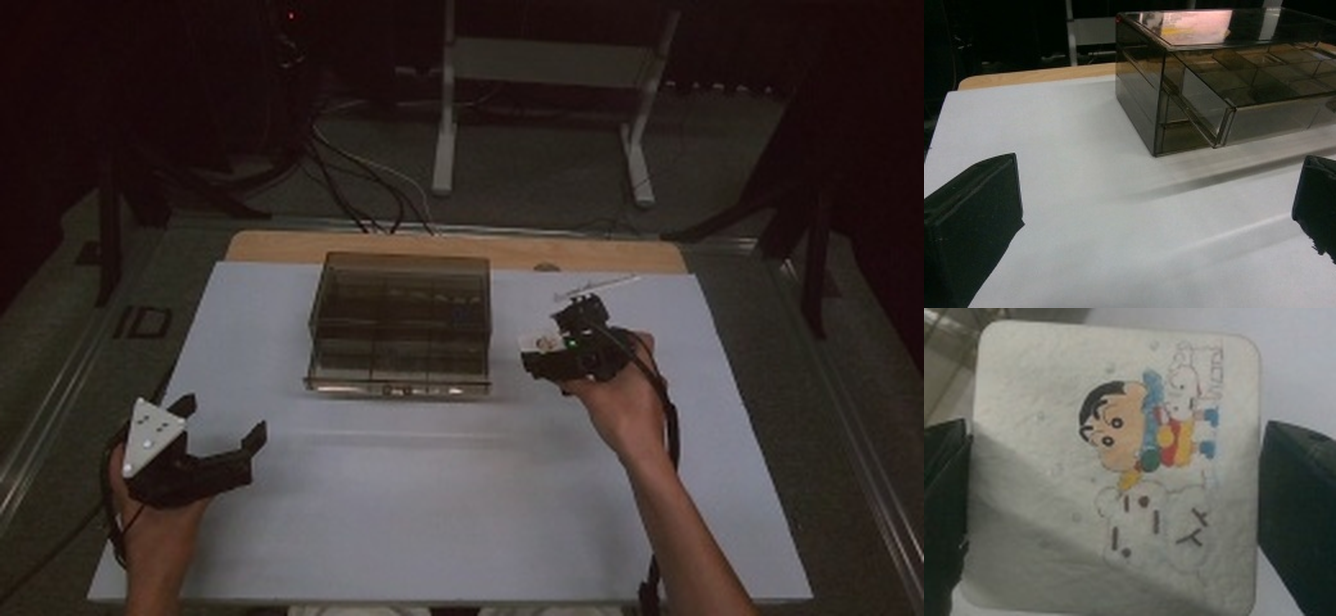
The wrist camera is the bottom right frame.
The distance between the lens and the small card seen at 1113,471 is nine centimetres.
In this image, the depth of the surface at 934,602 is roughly seven centimetres.
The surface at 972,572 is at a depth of eight centimetres.
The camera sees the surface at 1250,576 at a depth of nine centimetres.
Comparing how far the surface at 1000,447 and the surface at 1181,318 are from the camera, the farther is the surface at 1181,318.
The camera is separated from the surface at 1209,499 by nine centimetres.
